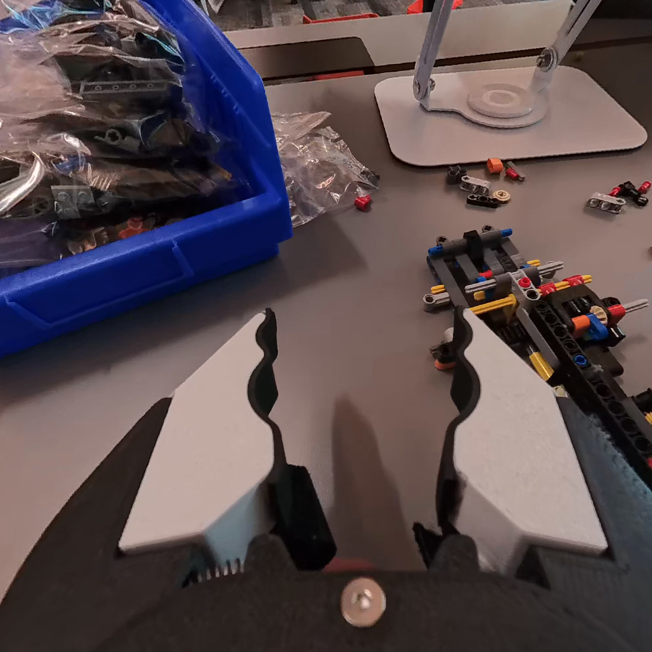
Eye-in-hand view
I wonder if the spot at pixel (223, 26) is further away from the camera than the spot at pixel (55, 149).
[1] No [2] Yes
[2] Yes
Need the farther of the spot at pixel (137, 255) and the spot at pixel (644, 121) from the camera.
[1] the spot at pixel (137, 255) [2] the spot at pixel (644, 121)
[2] the spot at pixel (644, 121)
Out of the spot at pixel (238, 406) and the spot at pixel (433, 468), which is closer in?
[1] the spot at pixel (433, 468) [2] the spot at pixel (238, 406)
[2] the spot at pixel (238, 406)
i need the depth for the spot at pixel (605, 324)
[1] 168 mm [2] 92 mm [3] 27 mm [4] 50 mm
[1] 168 mm
